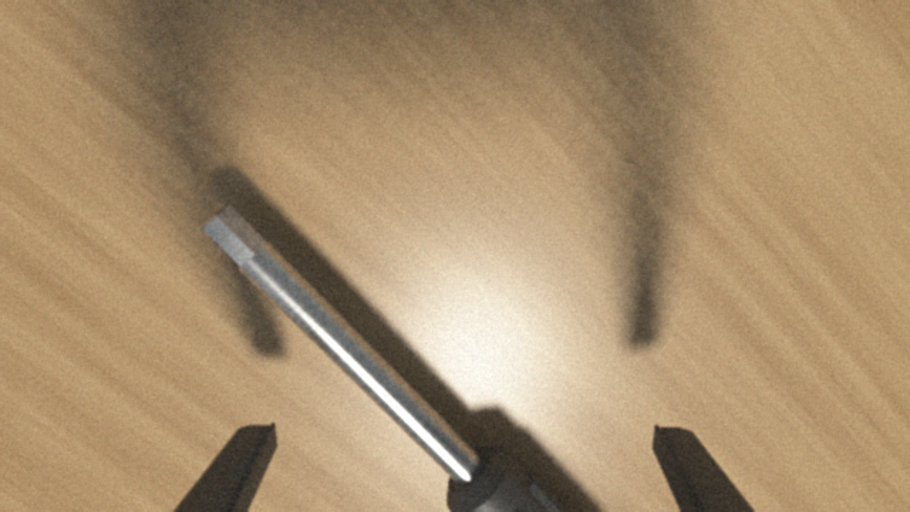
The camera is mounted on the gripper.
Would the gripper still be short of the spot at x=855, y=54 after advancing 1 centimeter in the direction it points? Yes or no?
yes
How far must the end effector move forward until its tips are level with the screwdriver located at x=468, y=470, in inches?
0.2
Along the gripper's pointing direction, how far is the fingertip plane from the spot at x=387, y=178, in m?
0.018
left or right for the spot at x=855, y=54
right
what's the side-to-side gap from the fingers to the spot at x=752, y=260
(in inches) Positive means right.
2.4
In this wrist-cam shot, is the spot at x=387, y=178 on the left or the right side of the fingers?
left
